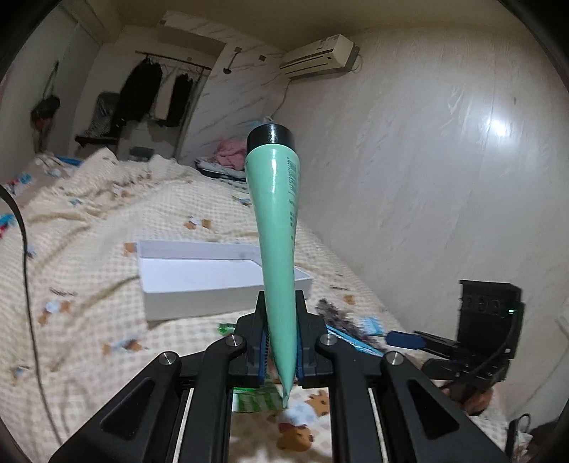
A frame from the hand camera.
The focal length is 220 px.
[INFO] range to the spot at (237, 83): 1.689 metres
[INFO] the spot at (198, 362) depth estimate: 0.067 metres
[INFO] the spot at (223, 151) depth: 1.568 metres
